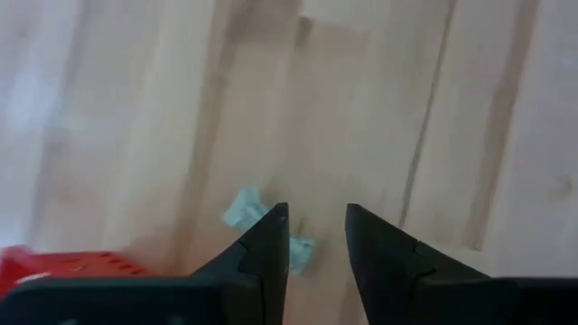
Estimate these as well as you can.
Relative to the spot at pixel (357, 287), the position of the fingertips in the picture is higher.
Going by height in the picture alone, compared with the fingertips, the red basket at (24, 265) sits lower.
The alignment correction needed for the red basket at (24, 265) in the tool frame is 129 mm left and 31 mm down.
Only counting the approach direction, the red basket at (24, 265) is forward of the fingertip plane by 9 mm.
